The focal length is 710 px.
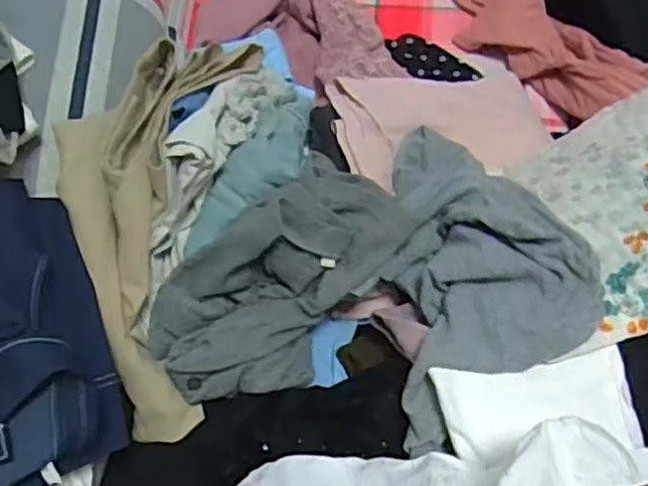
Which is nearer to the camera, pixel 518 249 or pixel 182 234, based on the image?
pixel 518 249

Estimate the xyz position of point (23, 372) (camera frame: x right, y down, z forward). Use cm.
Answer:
(-20.1, 8.7, 47.2)

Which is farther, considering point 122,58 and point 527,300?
point 122,58

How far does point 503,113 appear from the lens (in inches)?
30.18

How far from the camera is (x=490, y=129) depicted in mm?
752

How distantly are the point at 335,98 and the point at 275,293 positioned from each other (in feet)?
0.696

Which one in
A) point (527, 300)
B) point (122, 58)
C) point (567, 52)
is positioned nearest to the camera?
point (527, 300)

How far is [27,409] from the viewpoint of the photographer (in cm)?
48.5

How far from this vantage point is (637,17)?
81.8 cm

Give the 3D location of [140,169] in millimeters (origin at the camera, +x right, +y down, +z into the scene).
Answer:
(-151, -60, 578)

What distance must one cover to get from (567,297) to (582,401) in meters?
0.080

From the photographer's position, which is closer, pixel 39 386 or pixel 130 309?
pixel 39 386

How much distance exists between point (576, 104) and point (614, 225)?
32.3 cm

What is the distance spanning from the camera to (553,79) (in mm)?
859

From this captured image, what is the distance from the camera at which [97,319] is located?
1.876 ft

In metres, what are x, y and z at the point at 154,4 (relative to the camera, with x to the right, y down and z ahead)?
(-0.173, -0.243, 0.714)

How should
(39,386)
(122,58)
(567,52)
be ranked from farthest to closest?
(567,52) → (122,58) → (39,386)

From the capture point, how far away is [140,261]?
60.0 cm

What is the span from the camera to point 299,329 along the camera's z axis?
63.8 cm

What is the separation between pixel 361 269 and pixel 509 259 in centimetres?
13.0

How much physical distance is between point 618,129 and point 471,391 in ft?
0.897

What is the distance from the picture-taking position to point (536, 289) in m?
0.549

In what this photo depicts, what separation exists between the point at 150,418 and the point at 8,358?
0.166 metres
